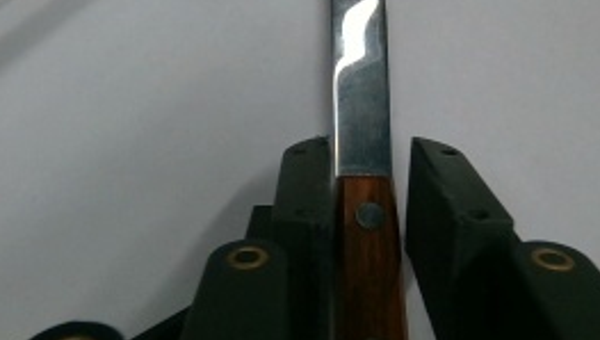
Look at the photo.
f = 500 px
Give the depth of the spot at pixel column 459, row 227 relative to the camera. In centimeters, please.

Roughly 7.1 centimeters.

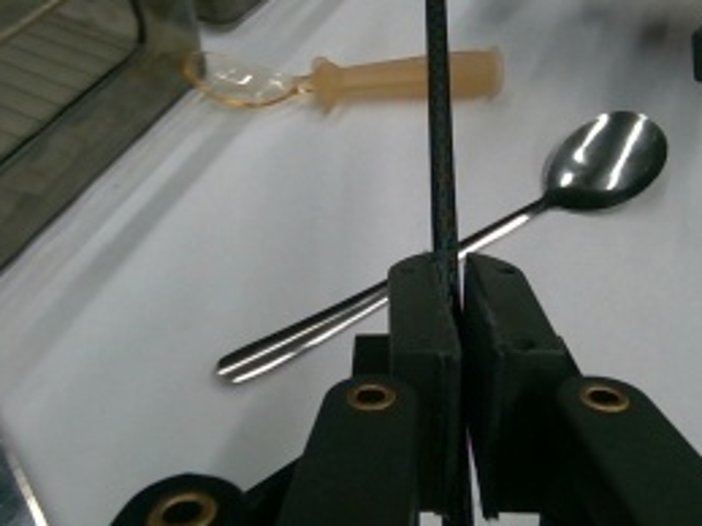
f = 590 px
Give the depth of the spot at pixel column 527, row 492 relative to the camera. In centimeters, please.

Roughly 7.6 centimeters.

